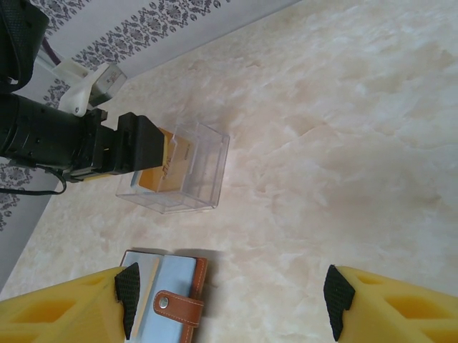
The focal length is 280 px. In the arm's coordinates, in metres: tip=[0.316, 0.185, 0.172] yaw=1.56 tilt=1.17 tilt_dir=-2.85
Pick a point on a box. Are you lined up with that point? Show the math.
Box: at (196, 168)
Spot straight below the gripper: (357, 330)
Error right in the picture: about -0.160 m
Error up in the picture: about 0.210 m
Picture right, in the arm's axes = (cos(yaw), sin(yaw)) = (cos(1.56), sin(1.56)) = (0.011, 1.000)
Picture up, in the arm's axes = (-sin(yaw), cos(yaw)) = (-1.000, 0.011)
Move = error right * picture right + error up * picture up = -0.160 * (0.011, 1.000) + 0.210 * (-1.000, 0.011) = (-0.212, -0.158) m
New position = tip + move = (0.316, 0.185) + (-0.212, -0.158) = (0.104, 0.027) m
Distance to move = sqrt((-0.212)^2 + (-0.158)^2) = 0.264 m
Lined up (within 0.02 m)? 0.264 >= 0.02, so no
